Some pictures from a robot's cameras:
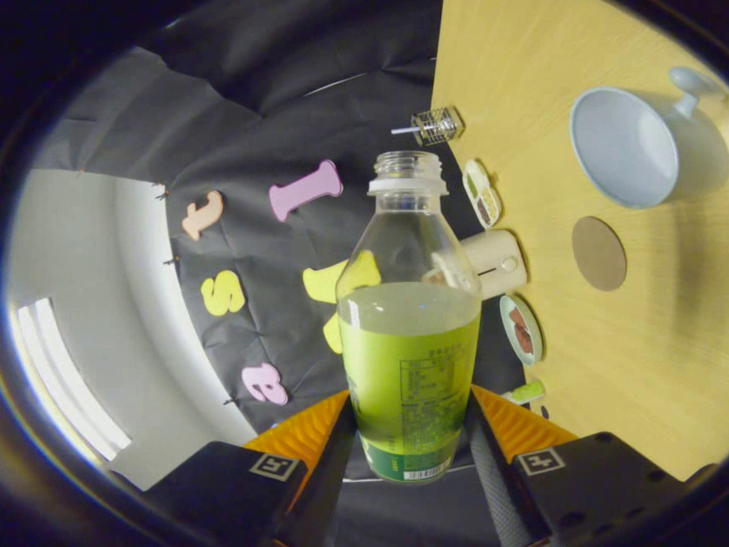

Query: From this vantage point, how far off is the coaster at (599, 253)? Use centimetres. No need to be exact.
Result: Roughly 25 centimeters.
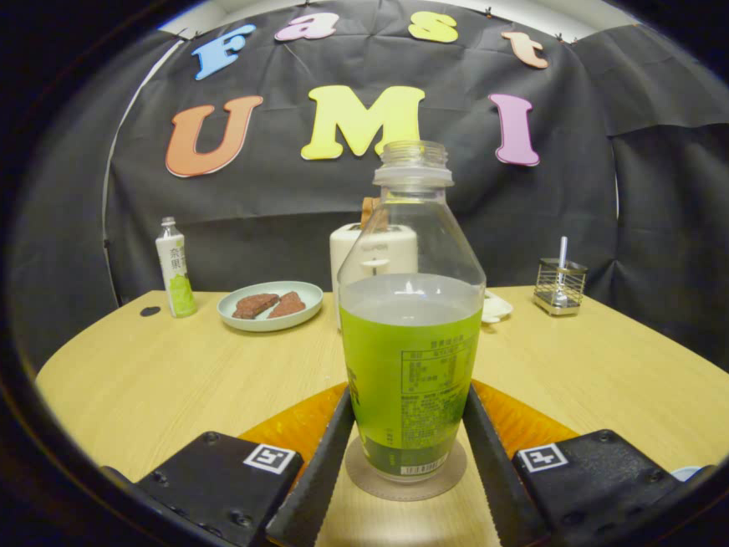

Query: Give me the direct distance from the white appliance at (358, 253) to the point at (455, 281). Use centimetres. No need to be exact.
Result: Roughly 4 centimeters.
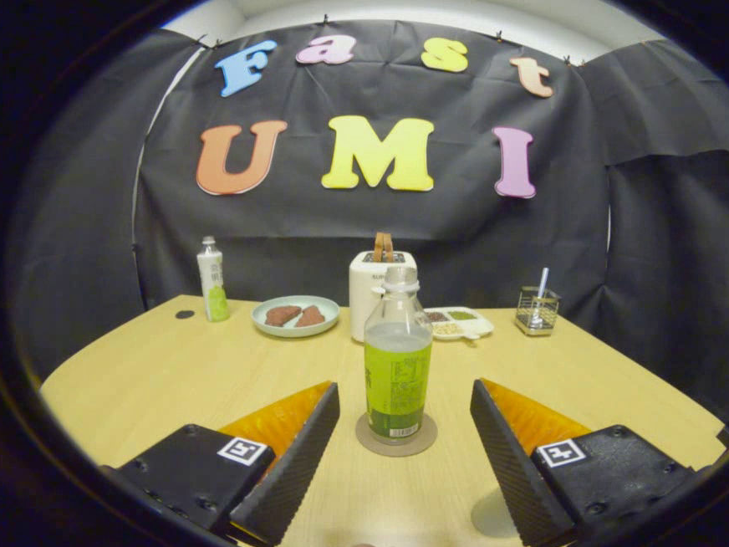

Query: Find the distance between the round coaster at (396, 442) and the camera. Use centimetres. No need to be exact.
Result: Roughly 23 centimeters.
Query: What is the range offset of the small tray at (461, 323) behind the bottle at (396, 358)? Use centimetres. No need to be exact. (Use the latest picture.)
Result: Roughly 34 centimeters.
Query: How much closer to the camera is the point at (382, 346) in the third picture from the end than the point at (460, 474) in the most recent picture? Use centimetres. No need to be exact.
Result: 8 centimeters.
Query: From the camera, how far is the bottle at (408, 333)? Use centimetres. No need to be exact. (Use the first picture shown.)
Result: Roughly 9 centimeters.
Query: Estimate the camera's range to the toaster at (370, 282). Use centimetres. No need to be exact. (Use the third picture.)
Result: Roughly 46 centimeters.
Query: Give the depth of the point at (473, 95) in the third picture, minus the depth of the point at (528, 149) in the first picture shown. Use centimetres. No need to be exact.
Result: 32 centimeters.
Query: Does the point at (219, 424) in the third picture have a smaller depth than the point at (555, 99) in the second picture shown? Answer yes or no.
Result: Yes.
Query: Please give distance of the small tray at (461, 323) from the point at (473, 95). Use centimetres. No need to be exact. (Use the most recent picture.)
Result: Roughly 83 centimeters.
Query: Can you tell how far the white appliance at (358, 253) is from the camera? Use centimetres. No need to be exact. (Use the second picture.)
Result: Roughly 11 centimeters.
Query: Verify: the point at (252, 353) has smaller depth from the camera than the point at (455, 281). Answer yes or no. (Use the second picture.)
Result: No.
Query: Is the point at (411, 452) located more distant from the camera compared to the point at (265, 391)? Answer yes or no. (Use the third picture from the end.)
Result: No.
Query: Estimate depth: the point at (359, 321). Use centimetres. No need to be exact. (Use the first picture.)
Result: Roughly 10 centimeters.
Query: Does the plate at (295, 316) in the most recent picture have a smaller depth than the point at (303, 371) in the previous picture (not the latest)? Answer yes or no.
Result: No.
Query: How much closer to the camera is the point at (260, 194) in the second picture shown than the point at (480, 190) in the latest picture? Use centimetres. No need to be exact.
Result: 10 centimeters.
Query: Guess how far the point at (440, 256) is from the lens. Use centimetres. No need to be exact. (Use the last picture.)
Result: Roughly 75 centimeters.
